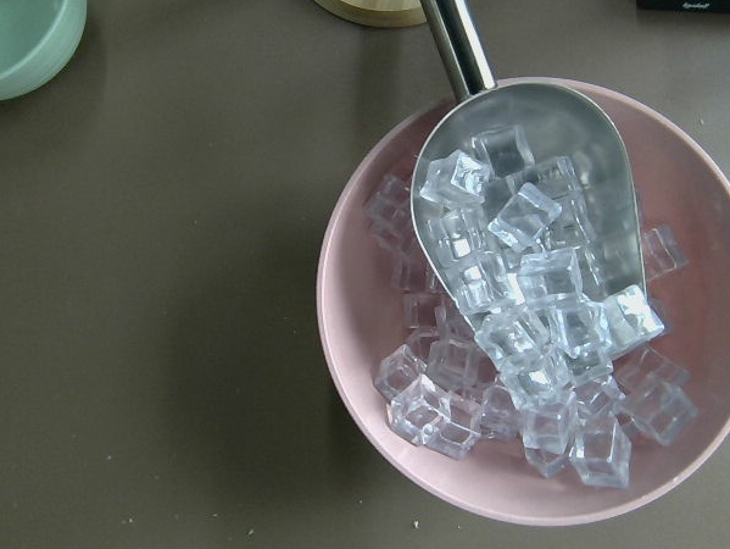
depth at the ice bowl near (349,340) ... 0.28 m
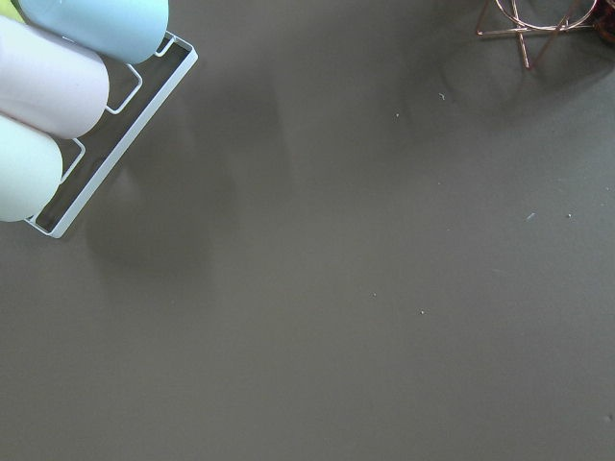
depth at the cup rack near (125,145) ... 0.43 m
